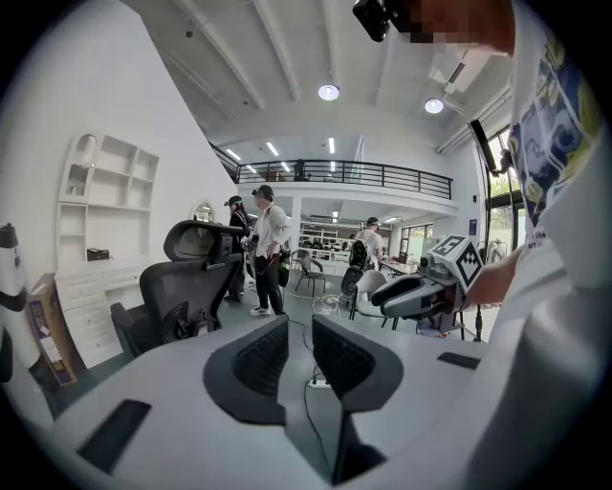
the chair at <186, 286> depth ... 0.5 m.
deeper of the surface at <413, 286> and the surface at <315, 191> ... The surface at <315, 191>.
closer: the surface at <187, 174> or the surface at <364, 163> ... The surface at <187, 174>.
